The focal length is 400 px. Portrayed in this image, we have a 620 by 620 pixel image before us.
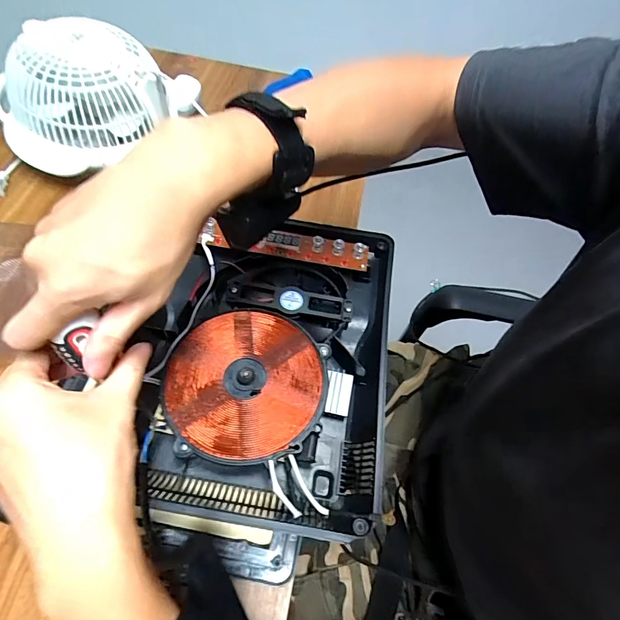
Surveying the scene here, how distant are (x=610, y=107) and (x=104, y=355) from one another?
356mm

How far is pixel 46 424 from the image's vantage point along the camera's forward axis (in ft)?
0.688

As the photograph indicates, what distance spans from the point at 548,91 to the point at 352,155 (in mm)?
139

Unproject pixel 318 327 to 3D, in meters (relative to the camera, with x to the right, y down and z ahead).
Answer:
(0.010, 0.019, 0.454)

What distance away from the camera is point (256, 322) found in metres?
0.424

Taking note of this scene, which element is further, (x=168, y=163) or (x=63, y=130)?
(x=63, y=130)

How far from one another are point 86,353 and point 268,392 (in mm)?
182

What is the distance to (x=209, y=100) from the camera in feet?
2.444

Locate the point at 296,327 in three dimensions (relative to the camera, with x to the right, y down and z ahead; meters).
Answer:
(-0.014, 0.019, 0.428)

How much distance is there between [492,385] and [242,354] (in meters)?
0.248

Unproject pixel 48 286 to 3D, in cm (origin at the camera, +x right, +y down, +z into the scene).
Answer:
(-13.9, -1.2, 21.1)

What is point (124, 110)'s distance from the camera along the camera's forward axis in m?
0.557

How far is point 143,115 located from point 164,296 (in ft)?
1.482

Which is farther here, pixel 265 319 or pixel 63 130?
pixel 63 130

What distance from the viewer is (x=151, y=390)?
389 mm

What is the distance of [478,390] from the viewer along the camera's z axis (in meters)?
0.423

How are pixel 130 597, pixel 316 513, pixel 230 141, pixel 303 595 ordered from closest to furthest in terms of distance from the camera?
pixel 130 597 → pixel 230 141 → pixel 316 513 → pixel 303 595

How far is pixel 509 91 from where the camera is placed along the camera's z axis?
28.7 centimetres

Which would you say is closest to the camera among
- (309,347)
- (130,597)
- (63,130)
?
(130,597)

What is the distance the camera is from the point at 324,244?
47.8 centimetres

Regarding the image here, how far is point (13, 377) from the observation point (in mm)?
219

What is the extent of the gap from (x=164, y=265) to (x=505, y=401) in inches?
11.89

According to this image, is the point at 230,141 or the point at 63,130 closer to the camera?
the point at 230,141
